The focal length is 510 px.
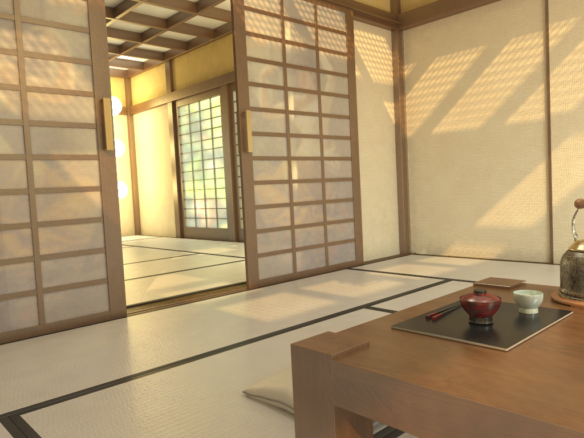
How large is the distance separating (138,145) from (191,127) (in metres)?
1.78

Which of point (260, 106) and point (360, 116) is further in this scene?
point (360, 116)

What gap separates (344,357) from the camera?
109cm

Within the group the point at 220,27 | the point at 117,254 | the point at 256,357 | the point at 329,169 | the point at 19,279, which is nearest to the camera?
the point at 256,357

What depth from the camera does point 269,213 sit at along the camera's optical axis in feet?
12.6

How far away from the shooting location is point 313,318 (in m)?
2.75

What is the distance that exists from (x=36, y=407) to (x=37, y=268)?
3.77ft

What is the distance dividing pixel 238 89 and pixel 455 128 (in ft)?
7.23

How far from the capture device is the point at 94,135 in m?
2.92

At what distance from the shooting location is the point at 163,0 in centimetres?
586

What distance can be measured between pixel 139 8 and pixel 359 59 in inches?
125

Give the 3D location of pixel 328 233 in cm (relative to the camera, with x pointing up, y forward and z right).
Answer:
(-12, 428, 31)

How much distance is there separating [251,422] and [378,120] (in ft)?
12.5

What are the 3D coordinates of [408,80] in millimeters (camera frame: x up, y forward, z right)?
(1384, 5039, 1156)

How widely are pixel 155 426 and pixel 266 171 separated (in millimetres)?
2466

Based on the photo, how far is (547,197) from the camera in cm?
416

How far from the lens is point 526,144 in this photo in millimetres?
4250

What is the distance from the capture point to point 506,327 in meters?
1.23

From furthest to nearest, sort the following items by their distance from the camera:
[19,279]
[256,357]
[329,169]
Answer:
[329,169] > [19,279] > [256,357]

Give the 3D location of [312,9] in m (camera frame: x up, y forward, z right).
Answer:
(1.71, 4.13, 0.17)

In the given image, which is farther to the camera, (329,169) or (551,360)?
(329,169)

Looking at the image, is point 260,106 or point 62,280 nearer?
point 62,280

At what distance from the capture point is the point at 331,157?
169 inches
